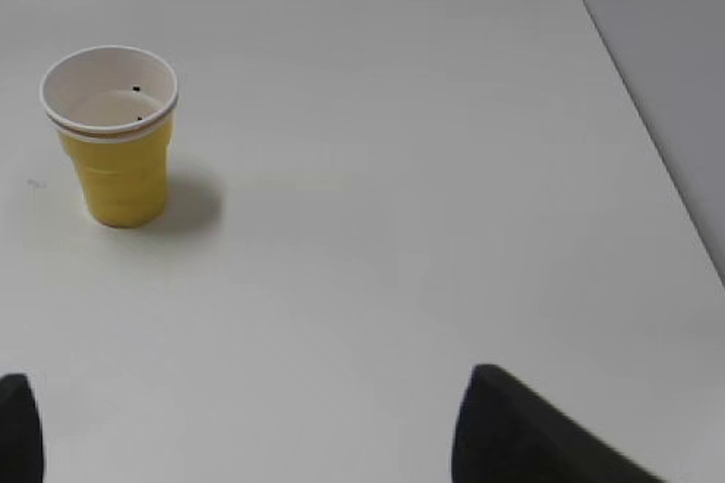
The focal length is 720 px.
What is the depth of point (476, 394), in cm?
11.0
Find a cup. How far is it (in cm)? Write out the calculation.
Location: (109, 98)
Opposite edges: (109, 47), (109, 224)
Size in pixels = 224 - 47 = 177 px
Actual size ~ 9.7 cm
Depth = focal length * actual size / size in pixels = 720 * 9.7 / 177 = 39.5 cm
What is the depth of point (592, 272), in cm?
41.0
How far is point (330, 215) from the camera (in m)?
0.43
